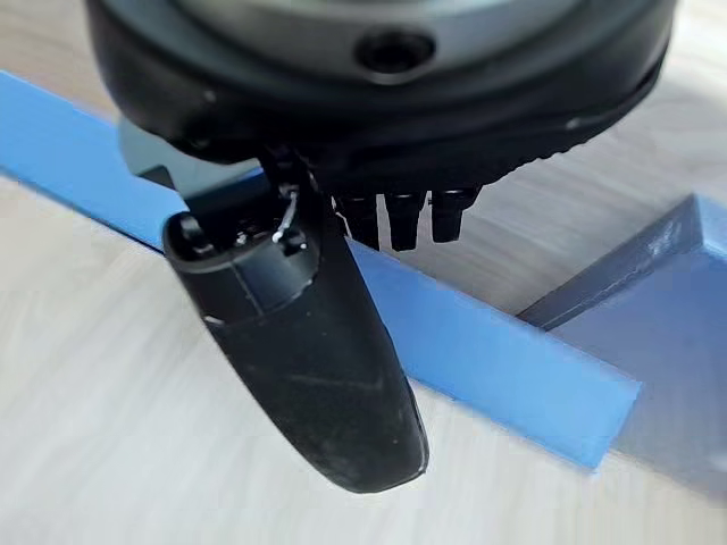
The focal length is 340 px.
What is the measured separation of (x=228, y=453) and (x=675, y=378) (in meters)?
0.31

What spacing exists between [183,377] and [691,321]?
32.6 centimetres

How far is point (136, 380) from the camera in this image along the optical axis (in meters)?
0.26

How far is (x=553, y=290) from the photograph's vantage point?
242 millimetres

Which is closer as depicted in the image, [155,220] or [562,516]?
[155,220]

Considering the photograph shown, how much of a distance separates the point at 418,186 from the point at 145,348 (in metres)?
0.28

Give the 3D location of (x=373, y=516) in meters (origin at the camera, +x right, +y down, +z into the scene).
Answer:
(0.007, 0.175, 0.256)

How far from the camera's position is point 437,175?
2.65 inches

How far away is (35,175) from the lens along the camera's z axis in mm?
115

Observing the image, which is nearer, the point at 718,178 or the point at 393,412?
the point at 393,412

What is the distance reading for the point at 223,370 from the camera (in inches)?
10.83

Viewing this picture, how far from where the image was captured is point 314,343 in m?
0.06

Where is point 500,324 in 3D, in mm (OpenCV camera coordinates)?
(42, 13, 103)

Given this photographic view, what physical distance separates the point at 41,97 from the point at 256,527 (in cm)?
26.9

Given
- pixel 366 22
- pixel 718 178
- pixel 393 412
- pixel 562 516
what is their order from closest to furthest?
pixel 366 22, pixel 393 412, pixel 718 178, pixel 562 516

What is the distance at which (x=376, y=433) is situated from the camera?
7.3cm

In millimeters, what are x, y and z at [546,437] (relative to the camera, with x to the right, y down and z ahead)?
(51, 43, 94)

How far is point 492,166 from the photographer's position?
6.5 centimetres

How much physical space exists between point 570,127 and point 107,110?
32.5 centimetres

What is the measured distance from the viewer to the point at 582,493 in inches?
11.54

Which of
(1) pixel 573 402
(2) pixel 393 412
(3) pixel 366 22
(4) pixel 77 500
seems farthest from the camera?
(4) pixel 77 500

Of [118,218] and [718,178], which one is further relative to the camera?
[718,178]
